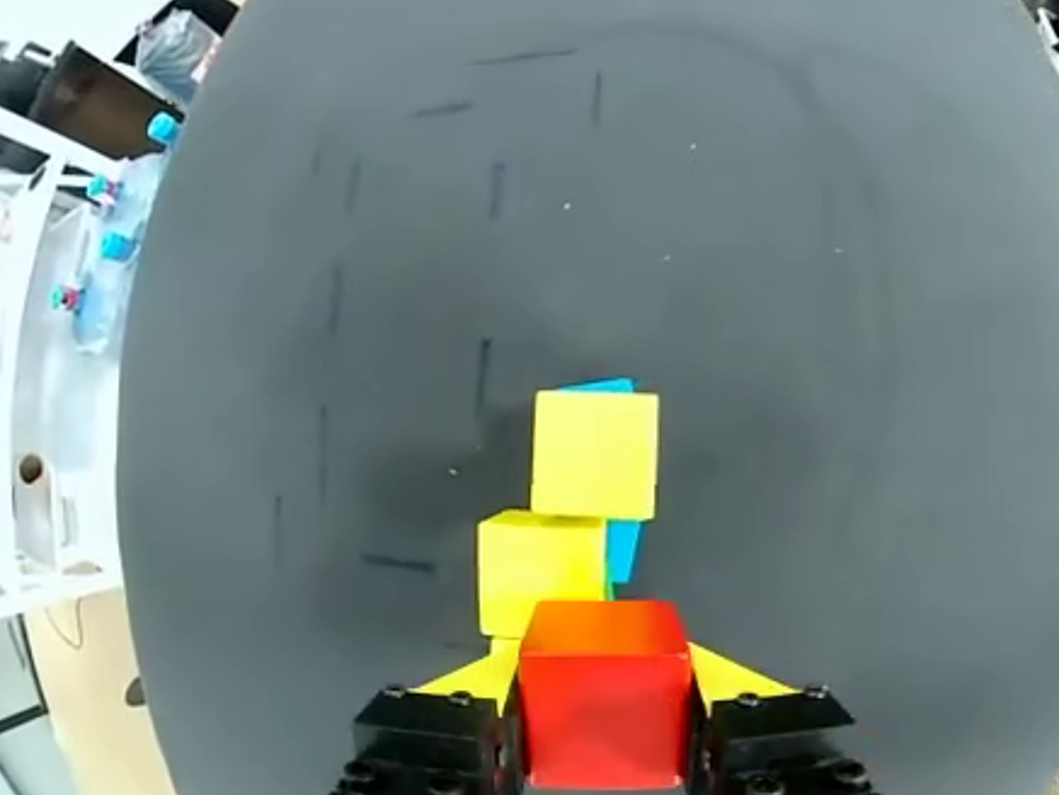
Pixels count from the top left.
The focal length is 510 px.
Question: Looking at the yellow cube at (x=597, y=439), how wide is it (inches)? Tell me briefly.
Answer: About 1.2 inches, judging by the image.

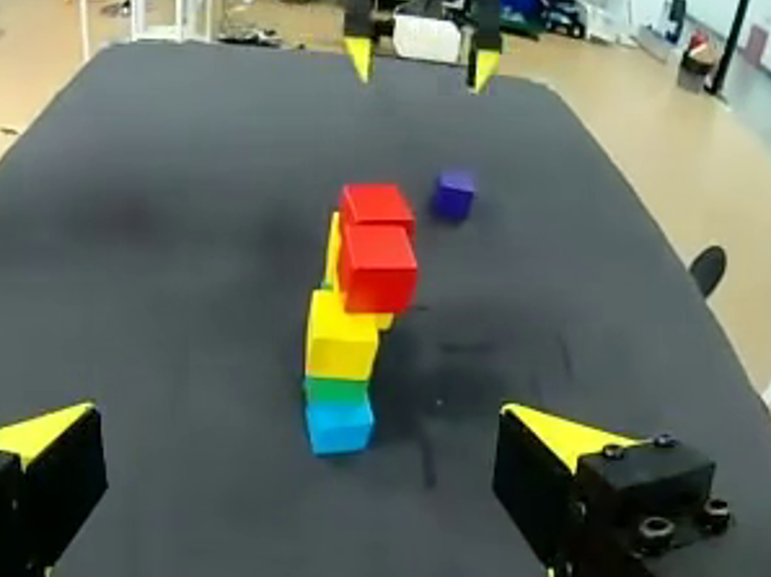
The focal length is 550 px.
Question: Looking at the red cube at (x=373, y=265), how wide is it (inches)? Tell me briefly.
Answer: About 1.3 inches, judging by the image.

